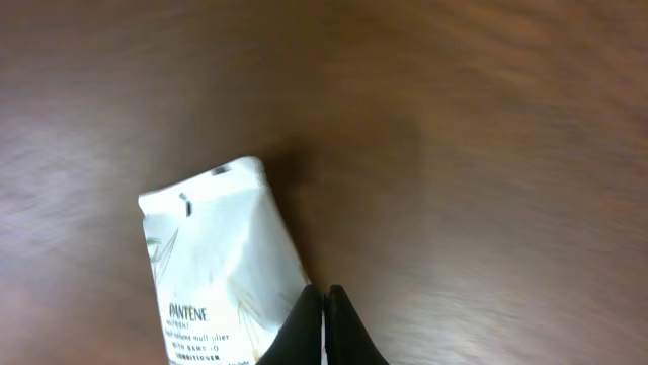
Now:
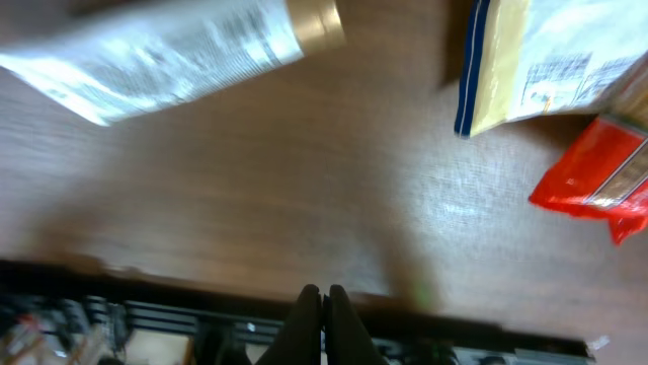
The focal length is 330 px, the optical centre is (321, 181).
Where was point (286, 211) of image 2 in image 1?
out of view
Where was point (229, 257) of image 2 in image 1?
out of view
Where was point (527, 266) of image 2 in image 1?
out of view
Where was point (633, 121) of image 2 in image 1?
out of view
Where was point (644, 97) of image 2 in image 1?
out of view
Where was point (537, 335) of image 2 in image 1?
out of view
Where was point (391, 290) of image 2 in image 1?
out of view
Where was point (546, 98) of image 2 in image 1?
out of view
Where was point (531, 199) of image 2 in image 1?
out of view
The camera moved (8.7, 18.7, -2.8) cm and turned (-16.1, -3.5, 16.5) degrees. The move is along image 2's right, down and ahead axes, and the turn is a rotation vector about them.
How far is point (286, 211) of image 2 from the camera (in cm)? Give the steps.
Match in image 1: out of view, so can't triangulate
Depth ≈ 30.8 cm
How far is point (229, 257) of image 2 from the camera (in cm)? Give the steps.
Match in image 1: out of view, so can't triangulate
Depth ≈ 34.4 cm
